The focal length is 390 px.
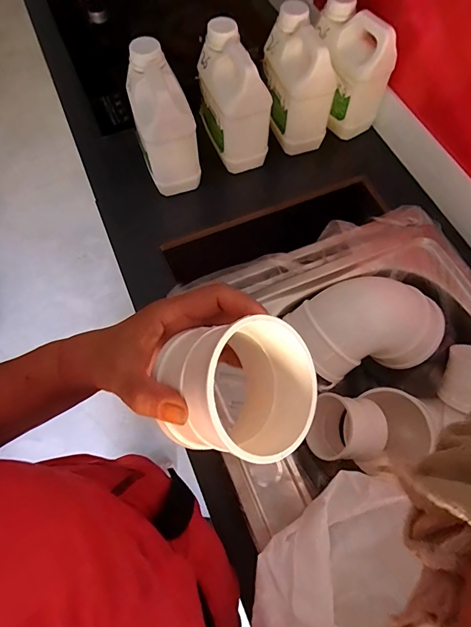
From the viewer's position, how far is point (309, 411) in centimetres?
24.5

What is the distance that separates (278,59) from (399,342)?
1.499 feet

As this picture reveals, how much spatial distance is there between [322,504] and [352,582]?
88 millimetres

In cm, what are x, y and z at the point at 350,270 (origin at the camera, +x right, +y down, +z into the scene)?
(16.9, -6.3, 57.6)

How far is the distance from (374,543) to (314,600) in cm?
8.9

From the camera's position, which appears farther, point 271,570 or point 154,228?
point 154,228

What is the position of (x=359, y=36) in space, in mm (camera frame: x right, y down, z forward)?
(182, -408, 577)

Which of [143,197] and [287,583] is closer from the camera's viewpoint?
[287,583]

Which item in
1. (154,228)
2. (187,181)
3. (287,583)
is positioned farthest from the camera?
(154,228)

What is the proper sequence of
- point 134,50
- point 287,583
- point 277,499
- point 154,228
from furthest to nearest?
1. point 154,228
2. point 134,50
3. point 277,499
4. point 287,583

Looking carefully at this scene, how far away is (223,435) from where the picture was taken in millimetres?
206

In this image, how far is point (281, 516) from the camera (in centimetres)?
45.4

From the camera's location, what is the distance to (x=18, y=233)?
181.2 cm

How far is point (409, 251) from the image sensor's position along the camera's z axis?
57.5 centimetres

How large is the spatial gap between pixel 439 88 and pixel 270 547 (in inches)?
28.45

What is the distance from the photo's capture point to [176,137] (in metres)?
0.566

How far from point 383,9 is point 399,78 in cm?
10.3

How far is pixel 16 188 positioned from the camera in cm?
192.8

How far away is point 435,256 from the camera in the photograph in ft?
1.873

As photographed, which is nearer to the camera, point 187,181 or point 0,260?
point 187,181

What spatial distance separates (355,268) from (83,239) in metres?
1.437

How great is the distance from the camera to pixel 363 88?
0.610 m

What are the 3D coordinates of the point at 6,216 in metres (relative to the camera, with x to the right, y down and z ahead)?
(-1.089, -0.464, 1.873)
